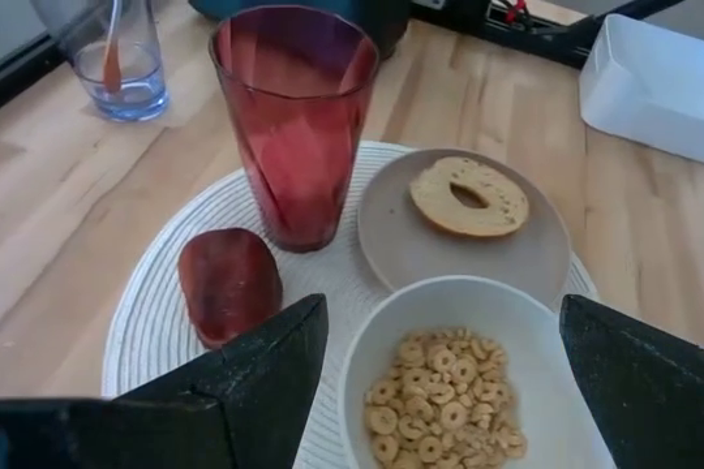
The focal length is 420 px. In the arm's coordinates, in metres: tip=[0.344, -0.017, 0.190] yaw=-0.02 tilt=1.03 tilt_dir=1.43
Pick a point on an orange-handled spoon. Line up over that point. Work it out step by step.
Orange-handled spoon: pixel (111, 52)
Spot straight below the gripper: (366, 449)
Offset right in the picture: about -0.230 m
Offset up in the picture: about 0.272 m
Picture right, in the arm's axes = (cos(yaw), sin(yaw)) = (cos(-0.02), sin(-0.02)) = (1.000, -0.020)
Picture up, in the arm's axes = (-sin(yaw), cos(yaw)) = (0.020, 1.000)
Move = offset right * picture right + offset up * picture up = -0.230 * (1.000, -0.020) + 0.272 * (0.020, 1.000) = (-0.225, 0.277) m
New position = tip + move = (0.344, -0.017) + (-0.225, 0.277) = (0.119, 0.260) m
Length of the move = sqrt((-0.225)^2 + 0.277^2) = 0.357 m
Lined up to begin with (within 0.02 m)? 0.357 >= 0.02, so no
